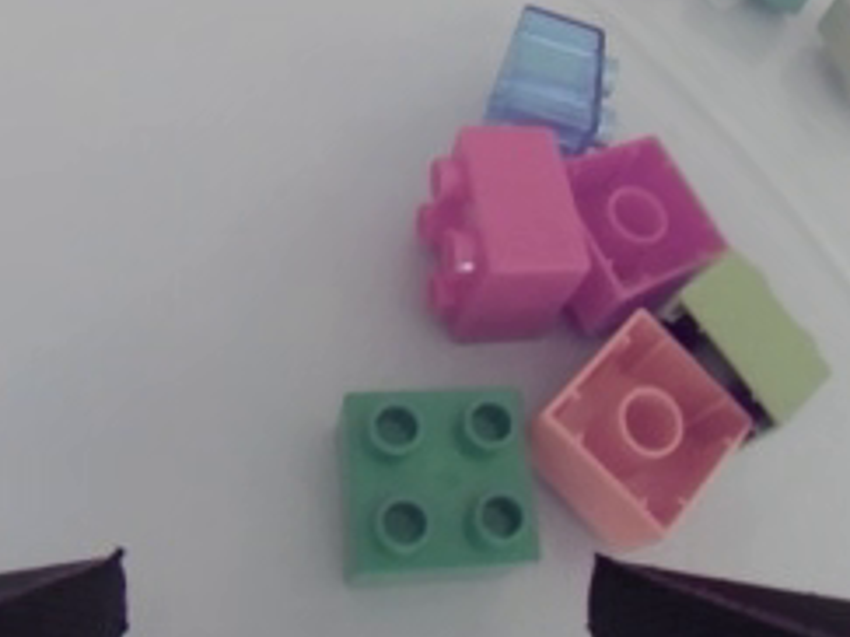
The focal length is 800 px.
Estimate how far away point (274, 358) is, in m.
0.157
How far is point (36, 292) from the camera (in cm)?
15.6
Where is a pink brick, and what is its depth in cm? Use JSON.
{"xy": [494, 222], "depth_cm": 13.7}
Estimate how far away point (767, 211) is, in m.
0.185
